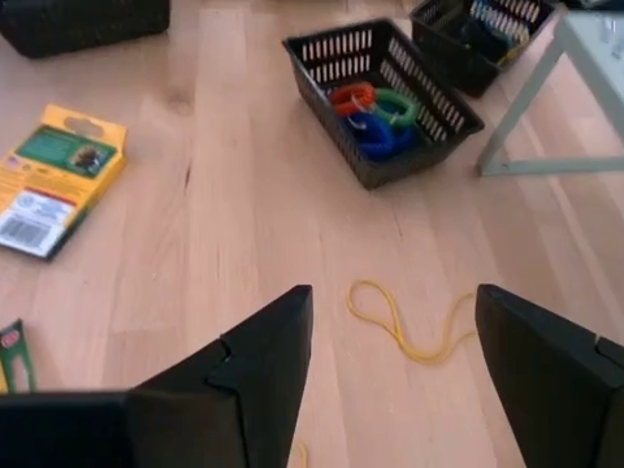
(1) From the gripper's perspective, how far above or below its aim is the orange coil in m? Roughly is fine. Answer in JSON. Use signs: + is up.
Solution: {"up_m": 0.04}
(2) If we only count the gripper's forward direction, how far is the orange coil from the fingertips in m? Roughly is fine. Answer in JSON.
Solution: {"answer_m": 0.29}
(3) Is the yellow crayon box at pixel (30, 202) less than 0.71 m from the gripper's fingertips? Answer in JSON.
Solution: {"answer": true}
